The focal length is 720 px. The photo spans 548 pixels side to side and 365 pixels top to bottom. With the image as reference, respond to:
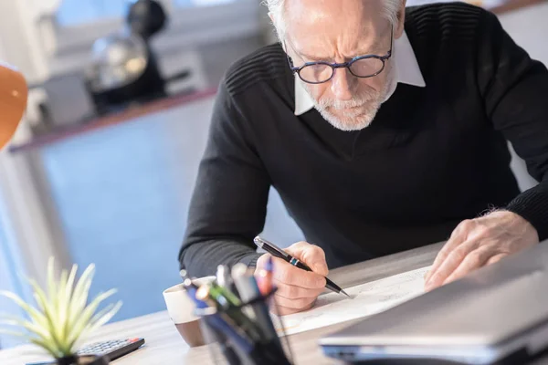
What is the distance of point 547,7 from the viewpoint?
6.97ft

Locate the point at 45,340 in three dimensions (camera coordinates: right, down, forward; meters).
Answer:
(-0.23, 0.16, 0.73)

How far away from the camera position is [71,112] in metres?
2.91

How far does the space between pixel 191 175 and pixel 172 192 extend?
104 millimetres

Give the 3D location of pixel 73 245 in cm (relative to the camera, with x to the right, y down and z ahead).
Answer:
(-80, 25, 290)

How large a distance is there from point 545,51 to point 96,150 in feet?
5.57

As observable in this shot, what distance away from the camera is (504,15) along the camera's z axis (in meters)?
2.22

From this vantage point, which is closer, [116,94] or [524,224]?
[524,224]

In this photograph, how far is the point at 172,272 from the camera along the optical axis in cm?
299

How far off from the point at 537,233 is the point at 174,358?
1.72ft

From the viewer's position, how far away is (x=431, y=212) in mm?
1480

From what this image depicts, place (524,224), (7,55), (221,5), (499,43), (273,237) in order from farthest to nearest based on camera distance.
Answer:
(221,5)
(7,55)
(273,237)
(499,43)
(524,224)

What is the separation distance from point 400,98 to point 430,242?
0.30 m

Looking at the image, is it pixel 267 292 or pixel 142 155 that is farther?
pixel 142 155

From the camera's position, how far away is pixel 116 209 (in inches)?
115

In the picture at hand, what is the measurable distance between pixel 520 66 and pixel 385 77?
292 mm

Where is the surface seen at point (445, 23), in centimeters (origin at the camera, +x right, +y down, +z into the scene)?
(35, -33, 148)

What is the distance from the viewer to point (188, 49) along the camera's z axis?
3.75 metres

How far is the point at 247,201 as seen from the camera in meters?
1.45

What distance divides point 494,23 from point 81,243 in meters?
1.95

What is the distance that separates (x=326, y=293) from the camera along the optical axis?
107 cm

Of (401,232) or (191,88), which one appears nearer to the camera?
(401,232)

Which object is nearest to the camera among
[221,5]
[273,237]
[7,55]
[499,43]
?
[499,43]
